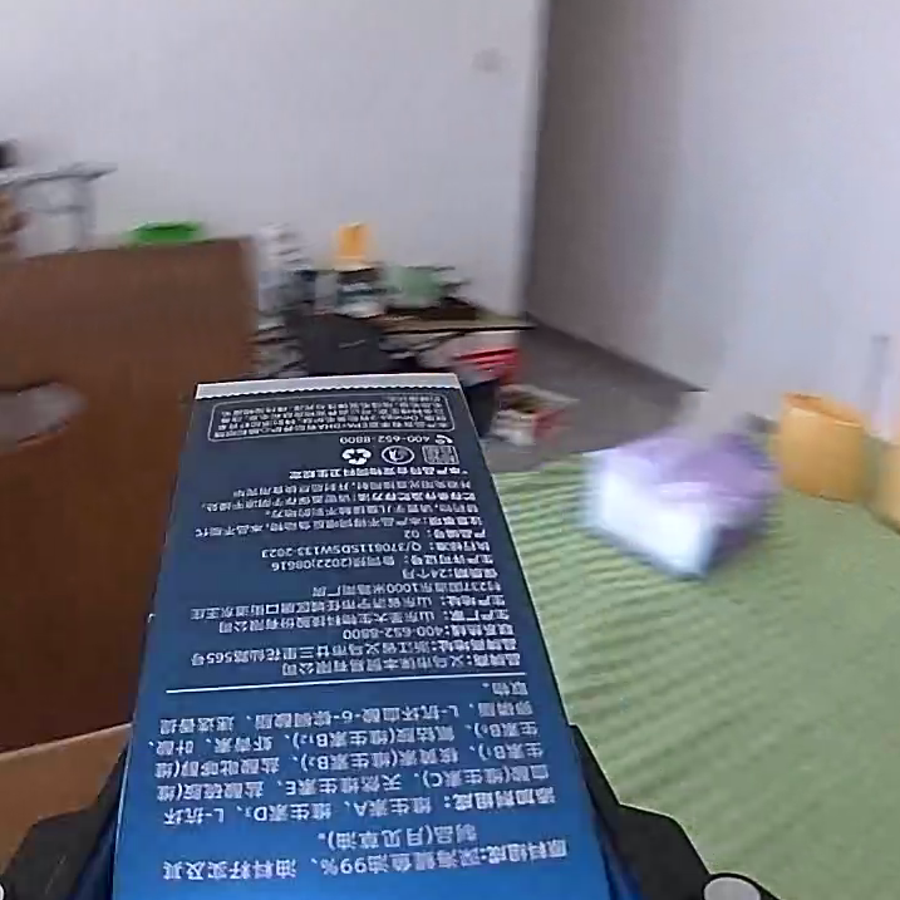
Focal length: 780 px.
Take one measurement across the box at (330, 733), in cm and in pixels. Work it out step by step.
Real size ≈ 5.6 cm
Edge pixels: (133, 742), (565, 723)
Size in the image = √((565 - 133)² + (742 - 723)²) = 432 px
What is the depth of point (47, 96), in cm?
182.2
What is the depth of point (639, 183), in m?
3.327
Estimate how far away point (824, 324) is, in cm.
263.7
